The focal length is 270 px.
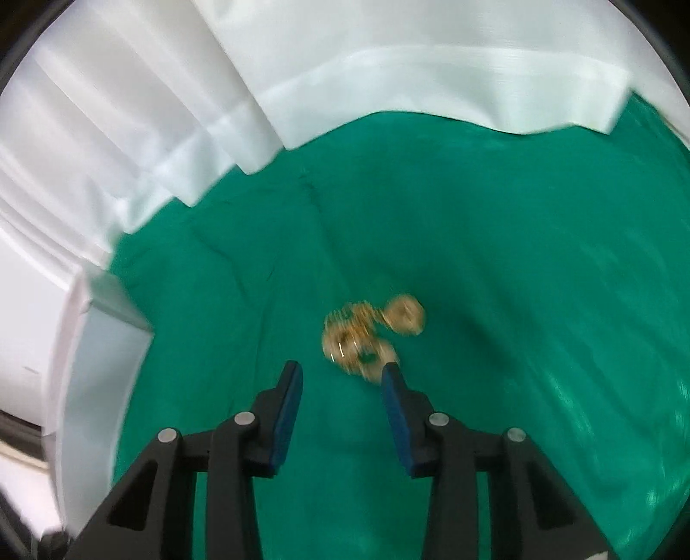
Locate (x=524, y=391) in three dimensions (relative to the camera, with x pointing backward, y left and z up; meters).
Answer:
(-0.105, -0.094, -0.049)

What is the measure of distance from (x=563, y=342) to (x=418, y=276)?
98 millimetres

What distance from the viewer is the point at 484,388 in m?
0.116

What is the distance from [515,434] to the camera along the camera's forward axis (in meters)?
0.065

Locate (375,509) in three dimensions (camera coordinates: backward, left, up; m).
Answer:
(-0.111, -0.019, -0.119)

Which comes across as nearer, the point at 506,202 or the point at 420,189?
the point at 506,202

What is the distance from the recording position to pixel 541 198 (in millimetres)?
141

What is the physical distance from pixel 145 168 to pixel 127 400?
343mm

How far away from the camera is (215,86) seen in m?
0.201

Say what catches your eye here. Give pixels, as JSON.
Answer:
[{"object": "box", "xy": [108, 328]}]

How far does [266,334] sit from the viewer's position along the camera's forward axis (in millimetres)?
193

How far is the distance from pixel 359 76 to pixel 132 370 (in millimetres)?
434

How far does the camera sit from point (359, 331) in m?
0.157

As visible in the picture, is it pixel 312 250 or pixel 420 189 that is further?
pixel 312 250

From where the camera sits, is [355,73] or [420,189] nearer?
[420,189]

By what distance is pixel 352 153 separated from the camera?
237 mm

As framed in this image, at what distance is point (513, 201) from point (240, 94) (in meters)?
0.296

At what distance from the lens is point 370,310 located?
0.534ft
